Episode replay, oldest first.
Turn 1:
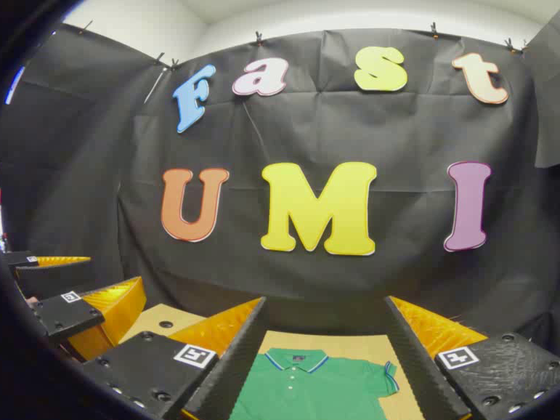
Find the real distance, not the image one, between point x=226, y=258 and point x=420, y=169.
roughly 707 millimeters
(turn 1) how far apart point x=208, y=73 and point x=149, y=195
roughly 702 millimeters
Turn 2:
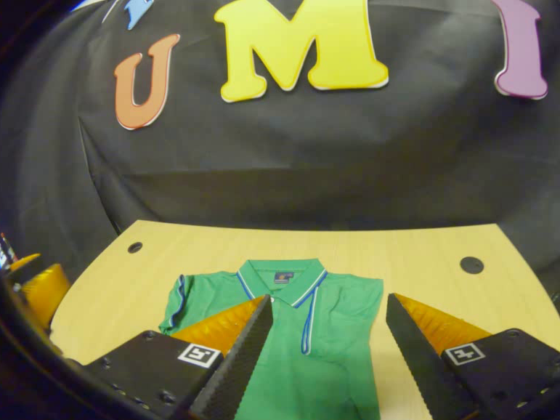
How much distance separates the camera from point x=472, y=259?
roughly 348 millimeters
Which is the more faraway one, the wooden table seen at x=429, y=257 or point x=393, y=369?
the wooden table seen at x=429, y=257
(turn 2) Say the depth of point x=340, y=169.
roughly 437 millimeters
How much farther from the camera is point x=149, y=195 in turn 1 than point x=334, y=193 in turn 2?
420 millimeters
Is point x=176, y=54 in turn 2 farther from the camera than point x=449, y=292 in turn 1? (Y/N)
N
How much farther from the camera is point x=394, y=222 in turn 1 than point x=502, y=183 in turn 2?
284 millimeters
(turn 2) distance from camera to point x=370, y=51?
roughly 288 millimeters
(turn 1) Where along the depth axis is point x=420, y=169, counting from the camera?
roughly 609 millimeters
